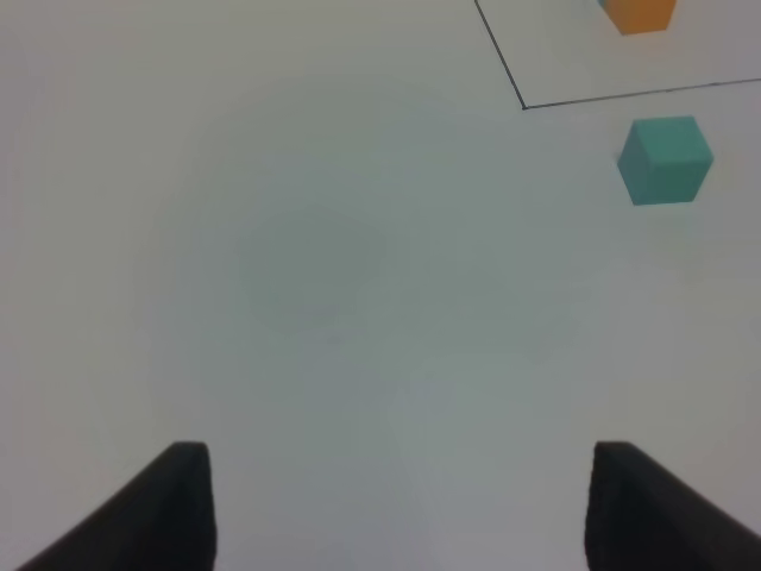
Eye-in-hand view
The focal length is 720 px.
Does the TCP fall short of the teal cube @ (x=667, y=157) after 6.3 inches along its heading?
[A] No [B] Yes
B
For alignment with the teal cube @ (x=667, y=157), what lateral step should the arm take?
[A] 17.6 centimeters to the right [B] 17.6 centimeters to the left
A
